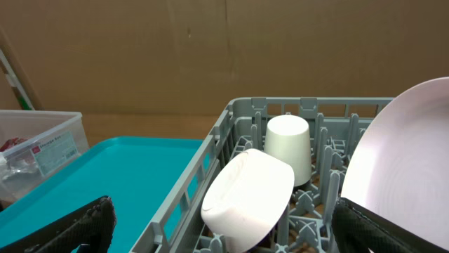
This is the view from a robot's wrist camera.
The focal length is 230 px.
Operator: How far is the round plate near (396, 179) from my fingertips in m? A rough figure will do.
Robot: 0.21
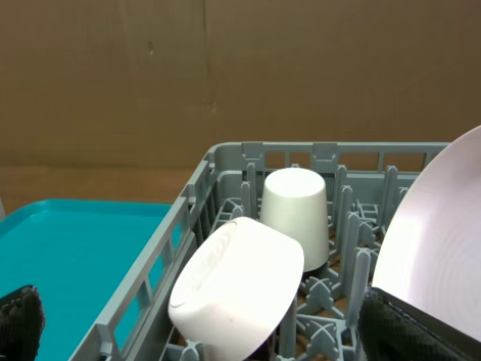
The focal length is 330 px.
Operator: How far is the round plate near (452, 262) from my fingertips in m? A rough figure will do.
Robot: 0.21
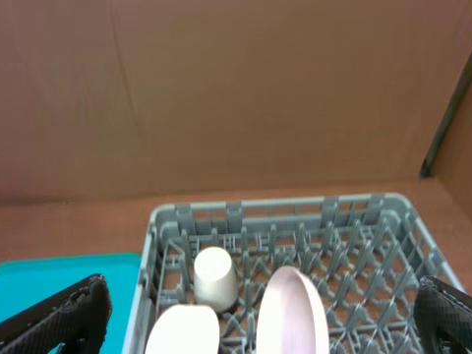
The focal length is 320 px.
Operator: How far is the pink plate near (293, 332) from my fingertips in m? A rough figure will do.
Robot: 0.38
